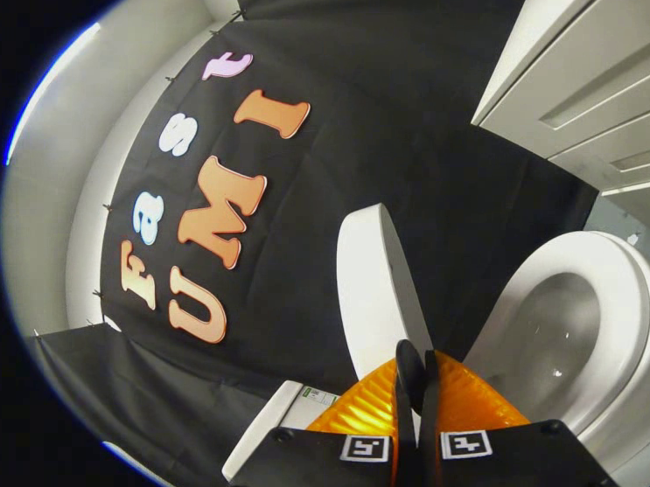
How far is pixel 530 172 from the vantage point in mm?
816

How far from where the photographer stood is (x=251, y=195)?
105.8 centimetres

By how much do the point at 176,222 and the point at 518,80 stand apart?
1.28 meters

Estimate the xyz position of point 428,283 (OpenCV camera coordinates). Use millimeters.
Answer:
(362, 168, 966)

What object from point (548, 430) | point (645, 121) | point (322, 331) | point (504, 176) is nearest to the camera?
point (548, 430)

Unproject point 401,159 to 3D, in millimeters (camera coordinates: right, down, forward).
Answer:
(251, -334, 924)

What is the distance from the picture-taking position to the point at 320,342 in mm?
1095

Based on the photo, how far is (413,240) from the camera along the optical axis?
954 millimetres

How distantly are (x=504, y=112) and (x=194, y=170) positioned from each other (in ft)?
3.78

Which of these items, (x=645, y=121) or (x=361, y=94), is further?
(x=361, y=94)

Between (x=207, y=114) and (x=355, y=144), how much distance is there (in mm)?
704

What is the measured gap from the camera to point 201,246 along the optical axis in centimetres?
113.6

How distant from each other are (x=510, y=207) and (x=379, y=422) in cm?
102.5

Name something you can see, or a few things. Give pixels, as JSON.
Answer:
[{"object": "toilet lid", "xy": [373, 291]}, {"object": "open seat", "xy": [635, 300]}]

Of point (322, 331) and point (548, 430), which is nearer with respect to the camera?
point (548, 430)

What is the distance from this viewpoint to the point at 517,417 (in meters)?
0.07

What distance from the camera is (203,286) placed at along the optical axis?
116.2 cm

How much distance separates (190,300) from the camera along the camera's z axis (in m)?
1.20
